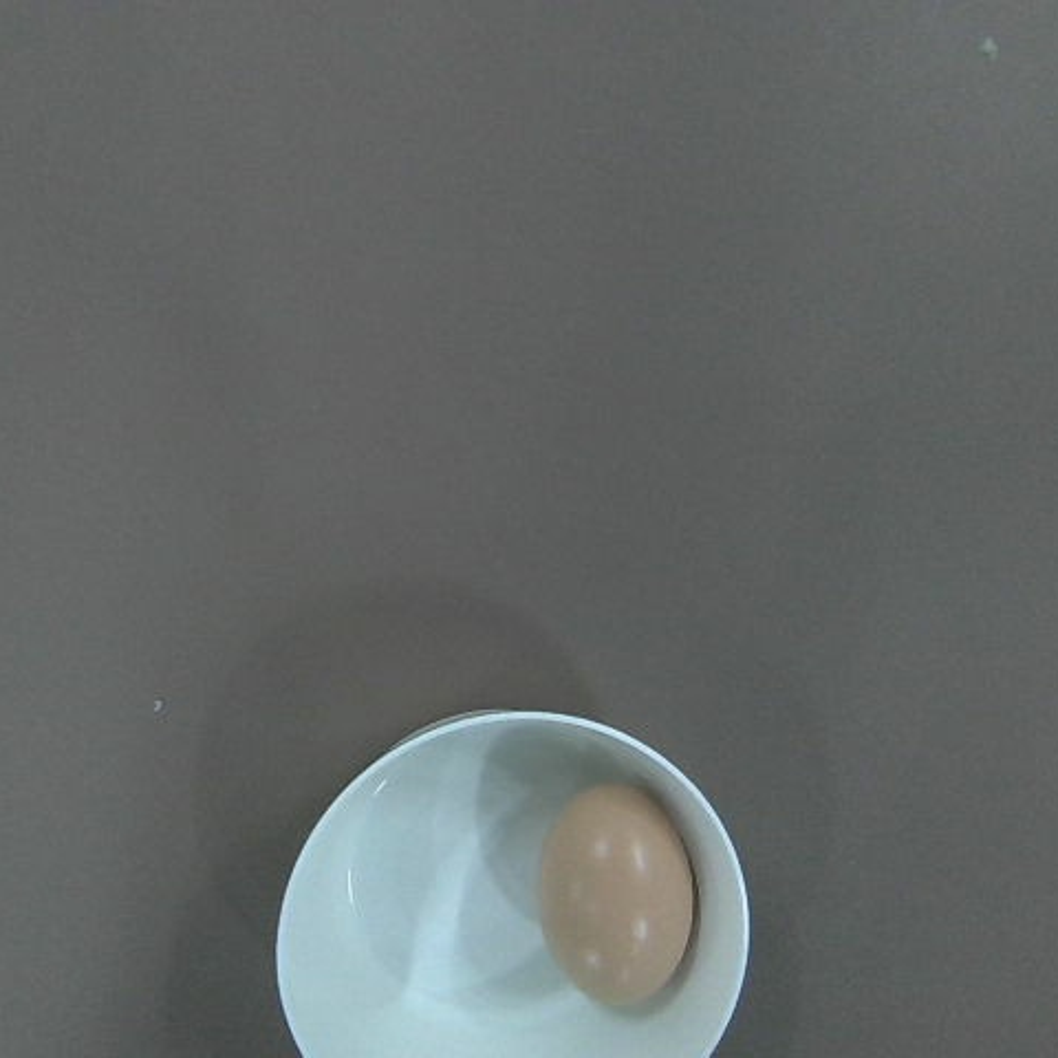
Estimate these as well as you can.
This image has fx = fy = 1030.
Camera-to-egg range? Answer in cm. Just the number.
27.6
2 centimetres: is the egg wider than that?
Yes
